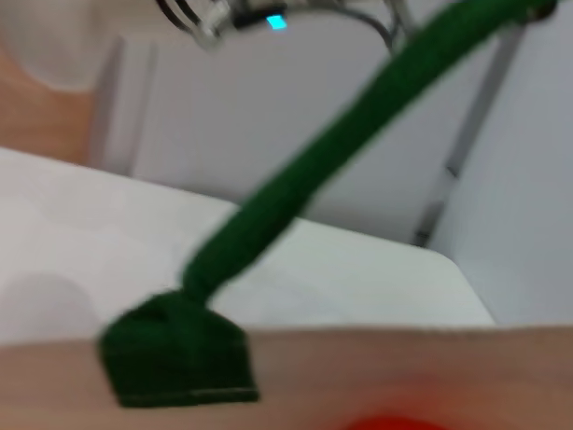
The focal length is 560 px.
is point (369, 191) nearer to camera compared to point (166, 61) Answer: no
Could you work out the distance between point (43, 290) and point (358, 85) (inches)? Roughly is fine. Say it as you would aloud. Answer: sixteen inches
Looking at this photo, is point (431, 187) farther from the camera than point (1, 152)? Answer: yes
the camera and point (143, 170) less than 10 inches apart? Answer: no
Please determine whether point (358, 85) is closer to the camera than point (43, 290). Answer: no
